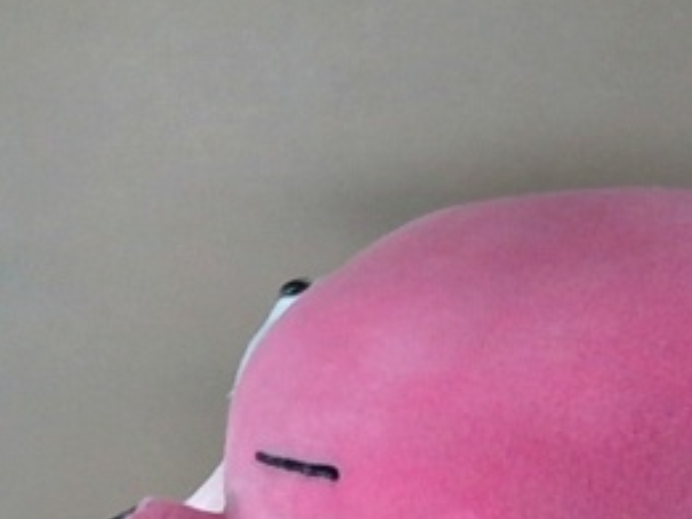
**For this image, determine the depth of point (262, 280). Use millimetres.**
637

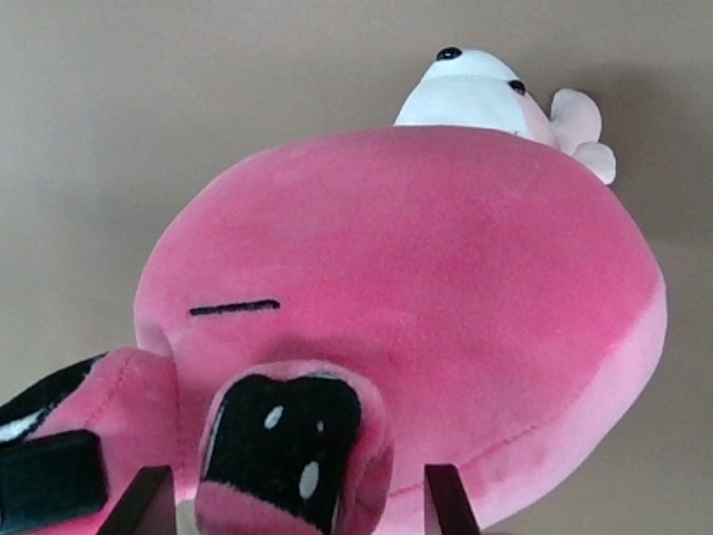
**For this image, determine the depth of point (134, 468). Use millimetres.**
174

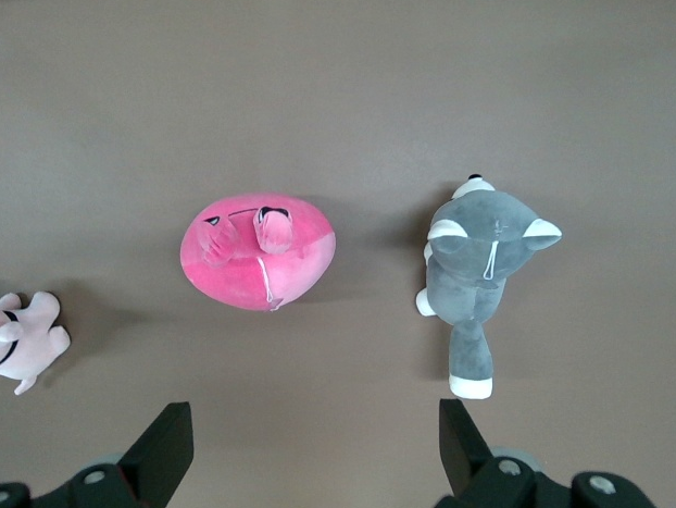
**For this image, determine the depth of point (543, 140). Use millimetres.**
575

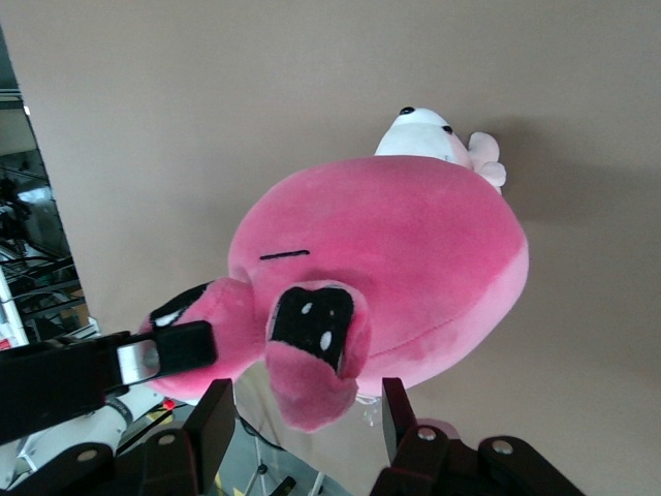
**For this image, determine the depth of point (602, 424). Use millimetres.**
507

